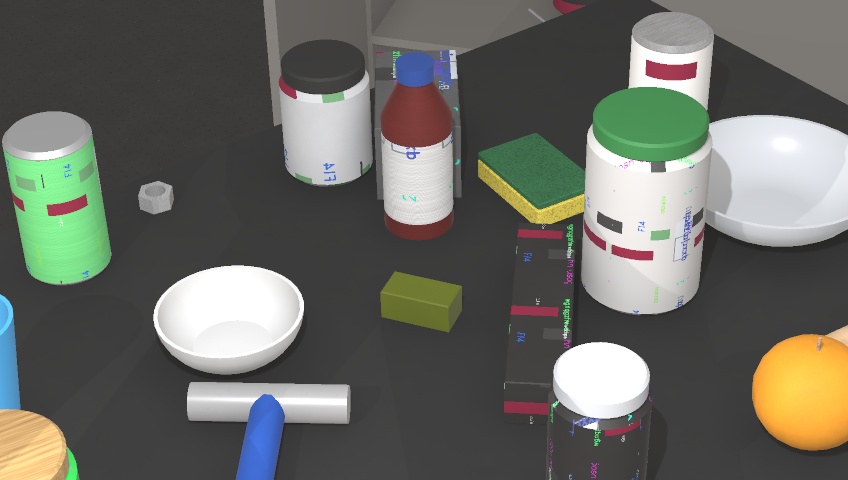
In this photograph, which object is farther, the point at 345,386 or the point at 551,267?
the point at 551,267

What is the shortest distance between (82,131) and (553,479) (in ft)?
1.469

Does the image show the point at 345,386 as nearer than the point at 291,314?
Yes

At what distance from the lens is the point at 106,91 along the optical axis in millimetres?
3258

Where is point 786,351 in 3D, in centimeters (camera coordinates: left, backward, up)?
(-23.9, -109.9, -7.4)

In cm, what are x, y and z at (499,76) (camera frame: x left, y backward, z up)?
(-7.0, -153.6, 15.1)

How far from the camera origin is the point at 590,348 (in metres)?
1.042

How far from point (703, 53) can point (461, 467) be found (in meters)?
0.424

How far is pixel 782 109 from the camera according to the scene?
4.851 ft

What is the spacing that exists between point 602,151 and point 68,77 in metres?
2.297

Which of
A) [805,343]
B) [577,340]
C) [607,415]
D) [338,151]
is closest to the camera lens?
[607,415]

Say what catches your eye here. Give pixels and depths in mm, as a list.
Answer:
- hammer (266, 415): 1123 mm
- can (57, 197): 1237 mm

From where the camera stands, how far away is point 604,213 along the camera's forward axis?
120.0 cm

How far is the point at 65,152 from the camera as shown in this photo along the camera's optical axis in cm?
122.1

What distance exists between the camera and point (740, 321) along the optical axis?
4.053 ft

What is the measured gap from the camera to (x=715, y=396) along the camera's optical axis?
3.831 feet

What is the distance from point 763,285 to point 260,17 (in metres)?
2.358

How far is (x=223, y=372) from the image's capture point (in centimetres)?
117.3
